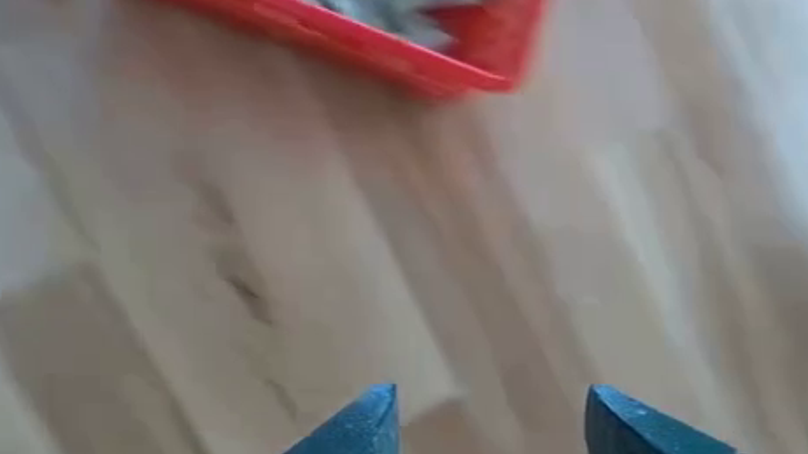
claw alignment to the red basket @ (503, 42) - Right by 0.7 cm; up by 7.1 cm.
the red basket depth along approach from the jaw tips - 10.0 cm.
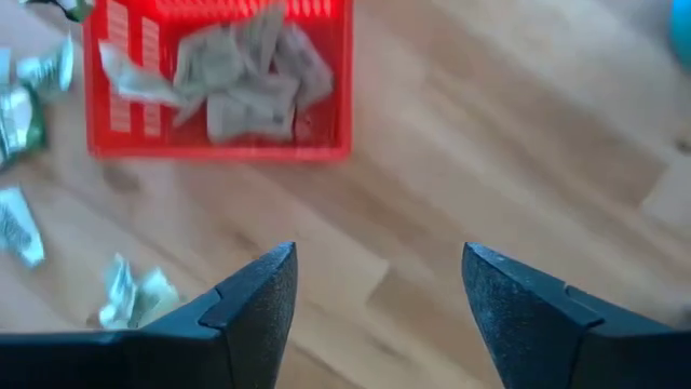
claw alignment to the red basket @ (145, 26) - Left by 14.9 cm; up by 8.0 cm.
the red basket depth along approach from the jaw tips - 16.2 cm.
